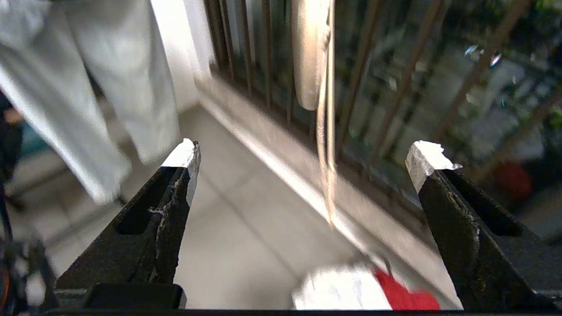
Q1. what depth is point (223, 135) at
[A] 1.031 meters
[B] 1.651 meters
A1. B

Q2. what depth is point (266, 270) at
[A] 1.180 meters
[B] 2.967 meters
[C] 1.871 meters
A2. A

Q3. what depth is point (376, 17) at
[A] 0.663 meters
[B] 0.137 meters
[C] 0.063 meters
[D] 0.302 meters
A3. A

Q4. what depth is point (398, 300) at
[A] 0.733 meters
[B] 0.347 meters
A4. A

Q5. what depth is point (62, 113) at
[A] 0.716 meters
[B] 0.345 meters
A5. A

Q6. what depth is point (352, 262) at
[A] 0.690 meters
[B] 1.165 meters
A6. B

